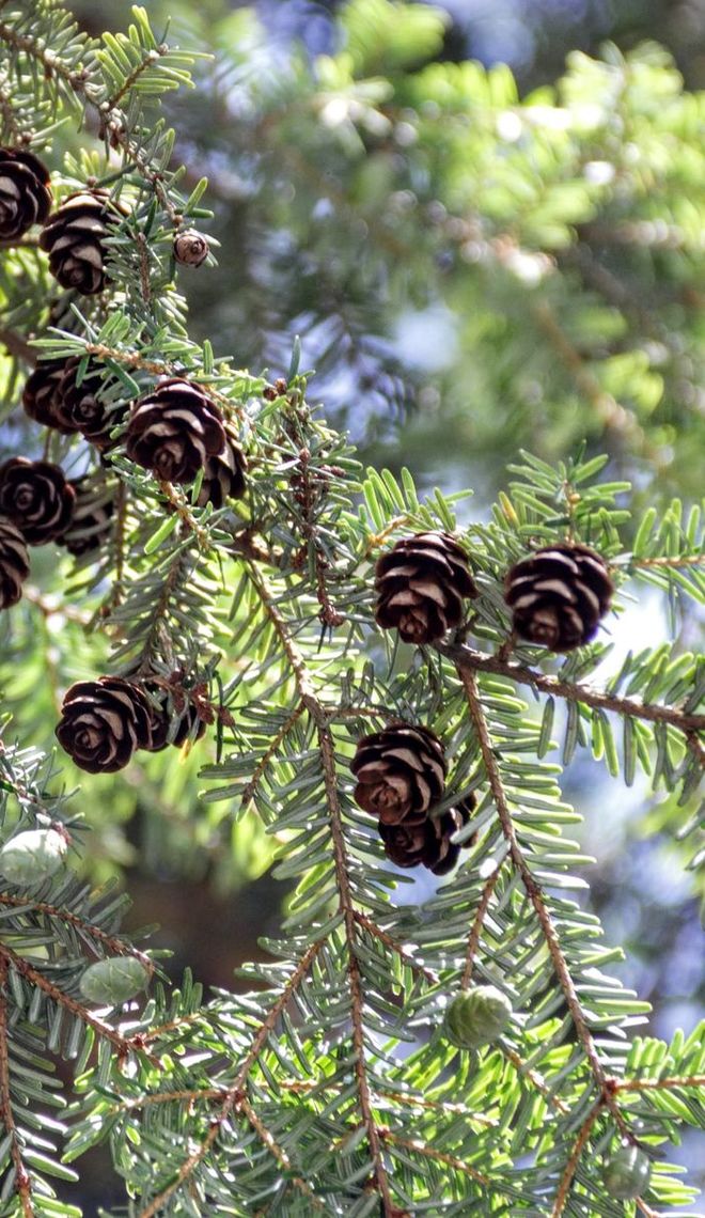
In real life, the dark cone cluster at pixel (408, 795) is about 0.025 m long.
Measured end to end, the brown twig at pixel (478, 927) is approximately 0.021 m.
Side to side, the width of the brown pine cone at pixel (423, 588) is about 0.016 m.
Seen from the camera, the brown pine cone at pixel (423, 588) lies at a depth of 0.298 m.
